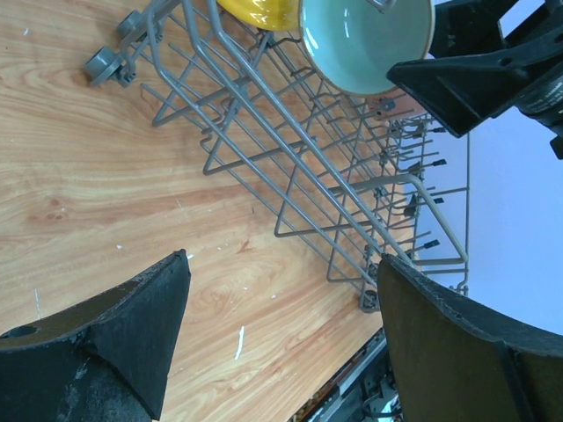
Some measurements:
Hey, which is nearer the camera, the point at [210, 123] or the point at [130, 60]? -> The point at [130, 60].
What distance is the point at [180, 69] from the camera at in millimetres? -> 391 millimeters.
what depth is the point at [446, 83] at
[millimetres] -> 285 millimeters.
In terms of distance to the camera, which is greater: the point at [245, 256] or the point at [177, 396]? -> The point at [245, 256].
